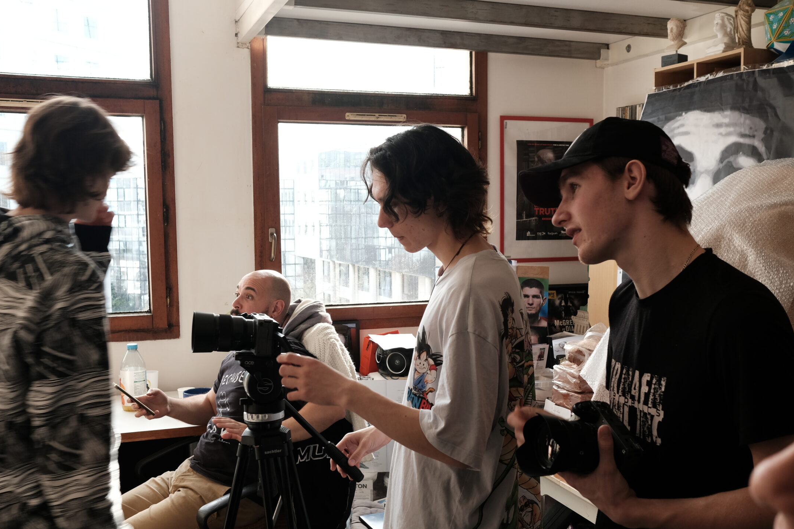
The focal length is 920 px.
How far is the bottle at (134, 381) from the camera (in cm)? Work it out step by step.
Edges: (127, 344), (132, 410)
True size ≈ 26.2 cm
Size in pixels = √((132 - 127)² + (410 - 344)²) = 66 px
Depth = focal length × true size / size in pixels = 920 × 26.2 / 66 = 365.2 cm
